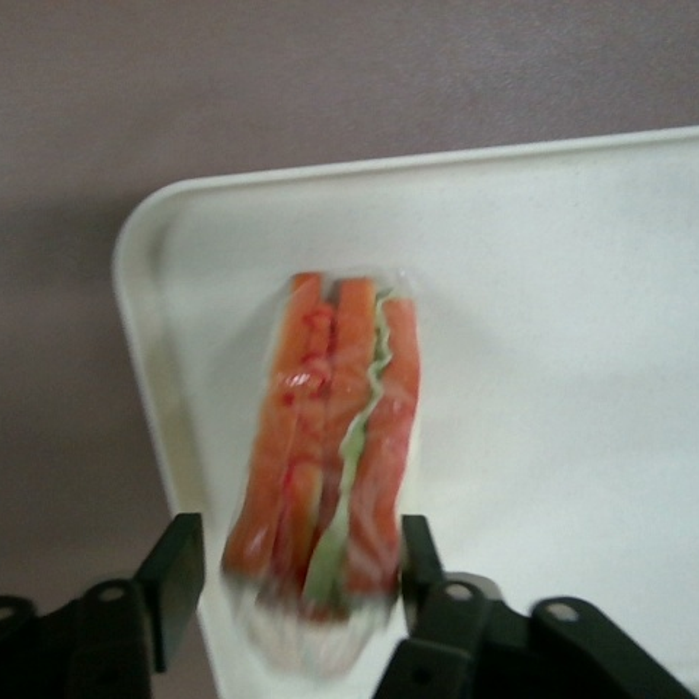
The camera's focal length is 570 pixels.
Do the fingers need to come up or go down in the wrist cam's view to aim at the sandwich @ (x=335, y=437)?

up

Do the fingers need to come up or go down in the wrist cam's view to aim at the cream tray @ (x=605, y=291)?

up

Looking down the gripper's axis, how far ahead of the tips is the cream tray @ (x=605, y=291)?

~6.2 cm

